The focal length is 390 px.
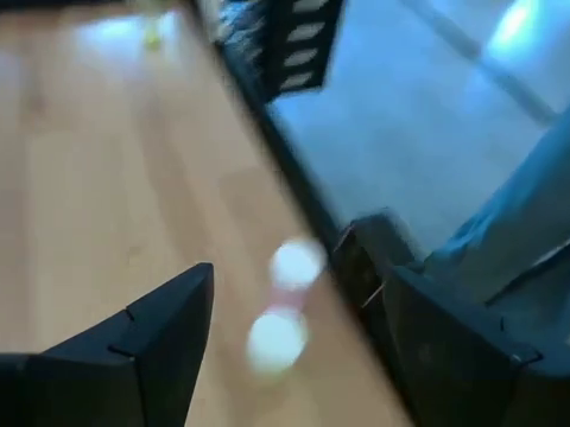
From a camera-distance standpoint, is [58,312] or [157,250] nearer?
[58,312]

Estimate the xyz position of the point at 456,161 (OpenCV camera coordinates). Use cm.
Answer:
(69.2, -20.9, 158.8)

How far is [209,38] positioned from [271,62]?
17.8cm

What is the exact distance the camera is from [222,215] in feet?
0.980

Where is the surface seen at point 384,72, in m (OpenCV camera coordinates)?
(0.482, -0.689, 1.907)

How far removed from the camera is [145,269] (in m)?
0.262

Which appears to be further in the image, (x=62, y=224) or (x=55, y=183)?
(x=55, y=183)

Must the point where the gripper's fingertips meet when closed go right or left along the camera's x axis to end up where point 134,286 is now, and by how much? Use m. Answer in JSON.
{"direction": "left", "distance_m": 0.106}

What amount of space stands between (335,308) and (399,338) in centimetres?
17.3

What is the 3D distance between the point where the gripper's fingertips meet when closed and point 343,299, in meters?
0.170

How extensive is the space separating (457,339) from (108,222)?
265 mm

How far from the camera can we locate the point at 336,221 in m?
0.307

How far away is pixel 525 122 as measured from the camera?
5.947ft

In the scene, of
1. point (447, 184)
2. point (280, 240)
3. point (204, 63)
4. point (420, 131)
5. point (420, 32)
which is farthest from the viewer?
point (420, 32)

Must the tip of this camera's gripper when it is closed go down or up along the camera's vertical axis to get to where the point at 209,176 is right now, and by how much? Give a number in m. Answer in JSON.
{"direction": "up", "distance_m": 0.051}

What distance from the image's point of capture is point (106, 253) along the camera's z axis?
26.5cm

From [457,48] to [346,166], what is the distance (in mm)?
1212

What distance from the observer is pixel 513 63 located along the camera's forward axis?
211.6 cm

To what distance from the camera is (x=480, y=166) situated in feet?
5.212

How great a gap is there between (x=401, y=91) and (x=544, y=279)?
1.209m

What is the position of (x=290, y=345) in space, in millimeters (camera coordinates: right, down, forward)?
(2, 63, 183)

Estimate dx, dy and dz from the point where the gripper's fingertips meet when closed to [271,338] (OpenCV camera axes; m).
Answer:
(-0.011, 0.040, 0.074)

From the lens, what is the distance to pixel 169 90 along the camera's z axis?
0.377 m

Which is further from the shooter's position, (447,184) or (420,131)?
(420,131)

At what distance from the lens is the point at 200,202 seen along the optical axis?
30.3cm

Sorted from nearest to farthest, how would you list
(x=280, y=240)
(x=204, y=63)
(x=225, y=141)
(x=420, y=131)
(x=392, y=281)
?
(x=392, y=281) → (x=280, y=240) → (x=225, y=141) → (x=204, y=63) → (x=420, y=131)

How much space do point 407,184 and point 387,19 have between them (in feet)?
4.235
